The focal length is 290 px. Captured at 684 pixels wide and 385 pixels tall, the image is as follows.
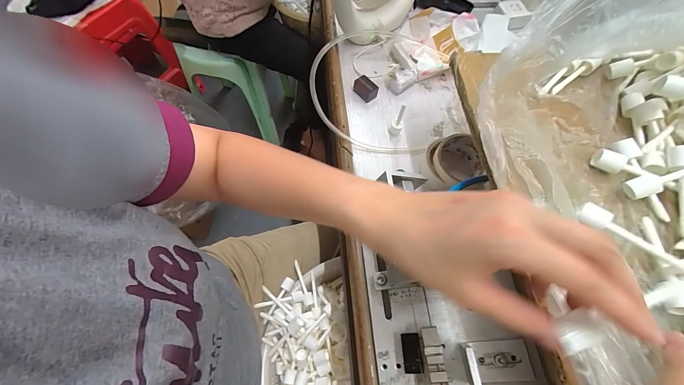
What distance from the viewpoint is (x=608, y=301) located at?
134mm

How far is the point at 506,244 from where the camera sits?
0.445 ft

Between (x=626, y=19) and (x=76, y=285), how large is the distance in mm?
487

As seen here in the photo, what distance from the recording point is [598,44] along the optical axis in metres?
0.293

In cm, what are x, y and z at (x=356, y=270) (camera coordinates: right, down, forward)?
(1.8, 10.0, 36.9)

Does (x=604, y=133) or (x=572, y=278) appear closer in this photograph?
(x=572, y=278)

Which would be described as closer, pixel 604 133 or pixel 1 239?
pixel 1 239

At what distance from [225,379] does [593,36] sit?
49.8cm

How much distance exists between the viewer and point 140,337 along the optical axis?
0.607 ft

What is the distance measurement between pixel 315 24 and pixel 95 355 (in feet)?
3.093

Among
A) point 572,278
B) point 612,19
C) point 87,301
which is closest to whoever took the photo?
point 572,278

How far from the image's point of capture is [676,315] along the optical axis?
0.720 feet

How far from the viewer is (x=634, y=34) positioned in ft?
0.919

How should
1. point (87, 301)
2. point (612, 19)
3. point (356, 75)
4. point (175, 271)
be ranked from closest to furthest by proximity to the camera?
point (87, 301)
point (175, 271)
point (612, 19)
point (356, 75)

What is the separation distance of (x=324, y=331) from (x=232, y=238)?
23.6 cm

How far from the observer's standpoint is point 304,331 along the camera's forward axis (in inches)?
18.54

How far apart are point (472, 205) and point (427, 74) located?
0.429m

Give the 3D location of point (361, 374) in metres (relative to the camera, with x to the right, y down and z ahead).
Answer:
(0.023, 0.208, 0.328)

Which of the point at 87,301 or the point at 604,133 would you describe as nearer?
the point at 87,301

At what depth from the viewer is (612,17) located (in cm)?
27.6

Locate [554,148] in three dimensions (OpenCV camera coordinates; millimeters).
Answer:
(214, -44, 290)

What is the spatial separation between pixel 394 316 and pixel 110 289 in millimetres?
269

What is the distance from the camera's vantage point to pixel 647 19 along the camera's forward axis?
10.79 inches
